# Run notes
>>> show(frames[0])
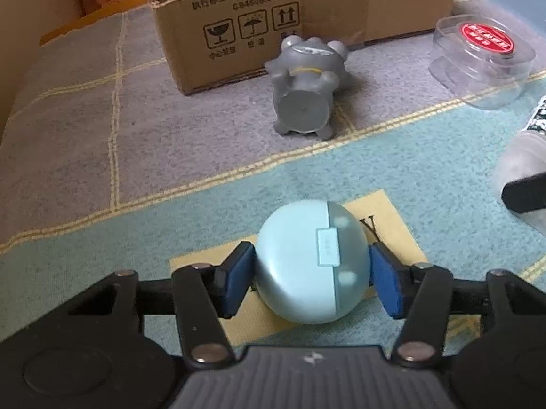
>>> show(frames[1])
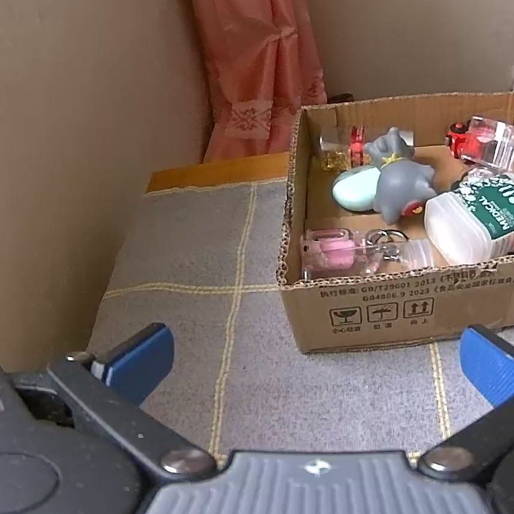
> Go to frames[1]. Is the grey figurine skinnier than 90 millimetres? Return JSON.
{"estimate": true}
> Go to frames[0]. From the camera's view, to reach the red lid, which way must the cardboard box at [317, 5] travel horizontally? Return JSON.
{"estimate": "right"}
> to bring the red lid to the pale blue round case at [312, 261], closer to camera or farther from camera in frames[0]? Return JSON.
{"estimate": "closer"}
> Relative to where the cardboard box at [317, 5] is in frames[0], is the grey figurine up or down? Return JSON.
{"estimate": "down"}
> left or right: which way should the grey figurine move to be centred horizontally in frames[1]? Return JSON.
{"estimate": "left"}
